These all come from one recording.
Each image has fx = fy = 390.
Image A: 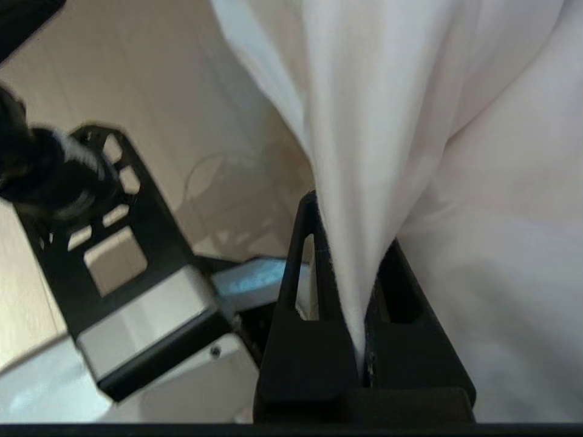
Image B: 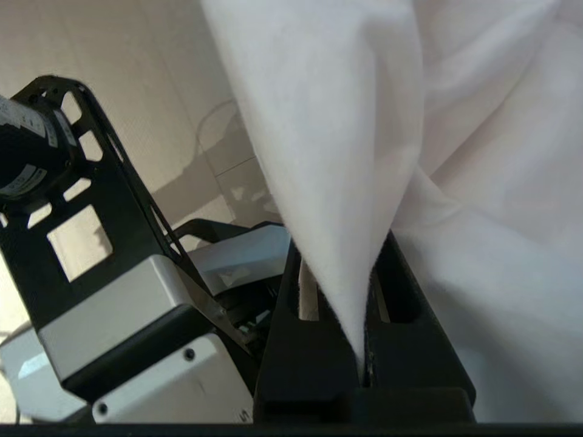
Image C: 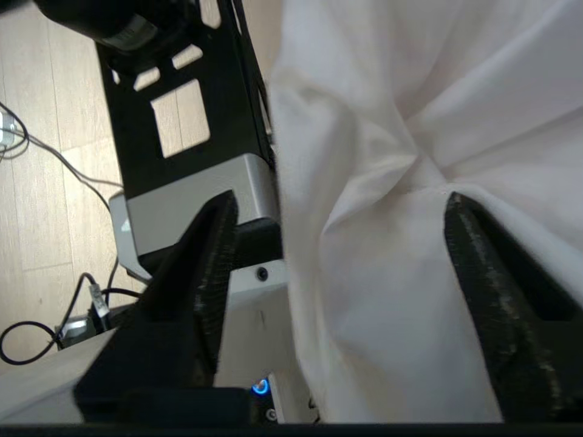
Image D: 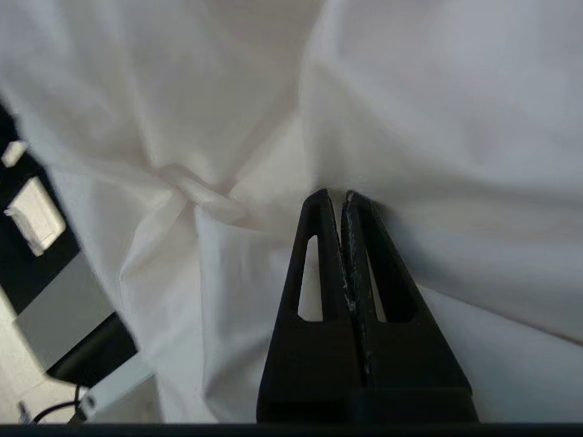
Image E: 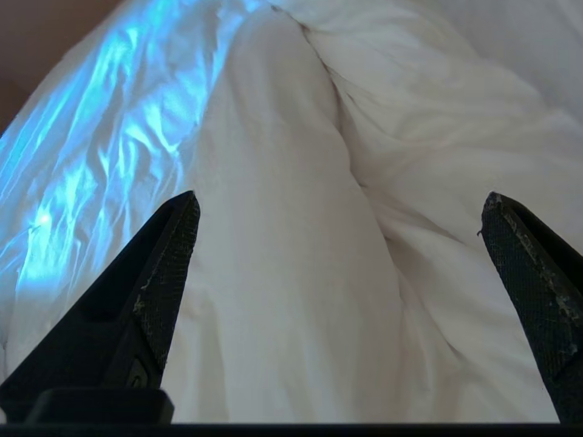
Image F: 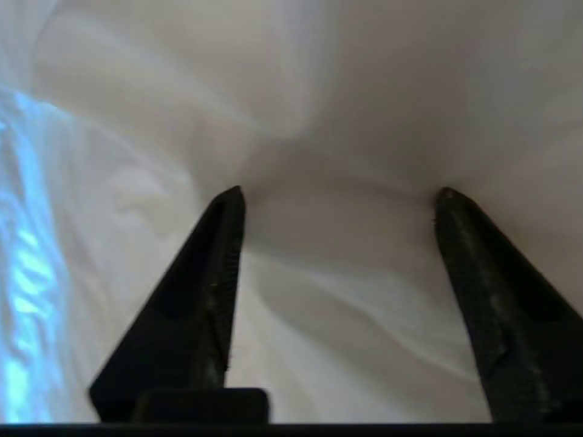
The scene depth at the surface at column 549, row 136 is 10.9 centimeters.
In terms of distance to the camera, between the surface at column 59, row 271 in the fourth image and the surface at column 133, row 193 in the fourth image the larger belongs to the surface at column 59, row 271 in the fourth image.
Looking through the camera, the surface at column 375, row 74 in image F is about 11.7 centimeters away.
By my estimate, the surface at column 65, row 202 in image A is 45.0 centimeters from the camera.
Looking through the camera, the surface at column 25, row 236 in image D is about 38.0 centimeters away.
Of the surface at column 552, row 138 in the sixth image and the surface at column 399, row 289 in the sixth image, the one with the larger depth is the surface at column 399, row 289 in the sixth image.
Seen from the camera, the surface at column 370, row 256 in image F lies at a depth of 13.9 centimeters.
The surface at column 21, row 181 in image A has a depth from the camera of 39.1 centimeters.
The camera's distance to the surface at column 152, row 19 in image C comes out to 36.2 centimeters.
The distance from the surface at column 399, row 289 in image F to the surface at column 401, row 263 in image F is 0.9 centimeters.
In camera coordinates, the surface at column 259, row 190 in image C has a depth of 33.7 centimeters.
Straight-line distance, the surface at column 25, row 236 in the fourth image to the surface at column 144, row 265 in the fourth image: 26.1 centimeters.
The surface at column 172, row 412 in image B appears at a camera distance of 36.4 centimeters.
